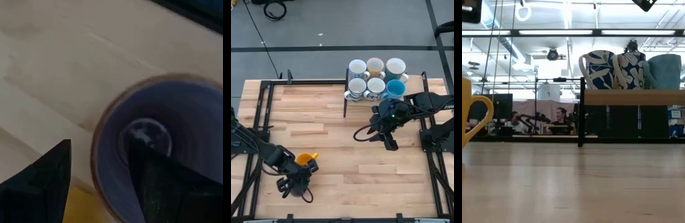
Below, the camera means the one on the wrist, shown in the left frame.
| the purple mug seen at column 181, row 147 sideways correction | right 5.2 cm |
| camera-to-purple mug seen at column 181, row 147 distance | 13.2 cm |
